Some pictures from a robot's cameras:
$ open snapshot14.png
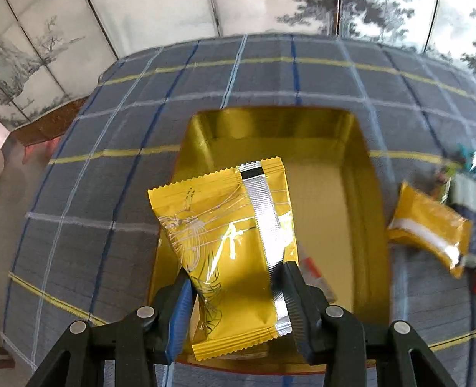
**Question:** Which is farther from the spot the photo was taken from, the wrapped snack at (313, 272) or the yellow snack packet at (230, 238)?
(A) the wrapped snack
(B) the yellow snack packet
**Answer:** A

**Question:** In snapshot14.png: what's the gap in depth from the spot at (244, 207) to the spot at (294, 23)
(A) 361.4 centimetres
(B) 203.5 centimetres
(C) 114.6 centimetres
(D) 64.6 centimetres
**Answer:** D

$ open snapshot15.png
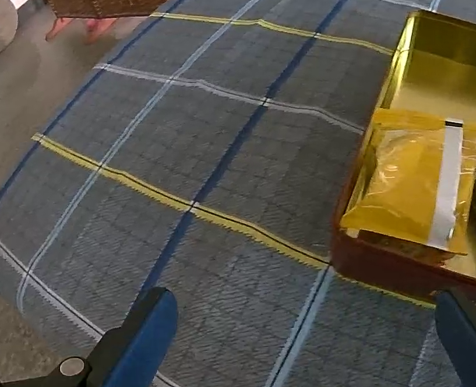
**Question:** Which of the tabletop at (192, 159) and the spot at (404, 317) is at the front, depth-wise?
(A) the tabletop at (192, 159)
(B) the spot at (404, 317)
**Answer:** B

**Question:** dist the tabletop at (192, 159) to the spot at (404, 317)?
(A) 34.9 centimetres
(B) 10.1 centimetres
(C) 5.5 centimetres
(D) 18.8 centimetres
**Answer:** D

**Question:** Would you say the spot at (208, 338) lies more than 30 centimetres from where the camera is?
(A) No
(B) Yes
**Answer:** A

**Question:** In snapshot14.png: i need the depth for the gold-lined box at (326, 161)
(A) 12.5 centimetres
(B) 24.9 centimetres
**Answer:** B

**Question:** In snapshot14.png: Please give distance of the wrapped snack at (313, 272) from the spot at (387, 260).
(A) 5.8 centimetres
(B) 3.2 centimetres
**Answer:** A

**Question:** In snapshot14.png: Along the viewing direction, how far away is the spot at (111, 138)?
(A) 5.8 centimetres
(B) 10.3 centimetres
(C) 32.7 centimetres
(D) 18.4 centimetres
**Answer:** C

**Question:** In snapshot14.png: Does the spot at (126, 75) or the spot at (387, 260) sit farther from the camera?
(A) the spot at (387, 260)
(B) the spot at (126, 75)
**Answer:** B

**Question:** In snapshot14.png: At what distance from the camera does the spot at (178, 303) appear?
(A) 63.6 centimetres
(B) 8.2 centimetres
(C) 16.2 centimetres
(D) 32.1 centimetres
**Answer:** B

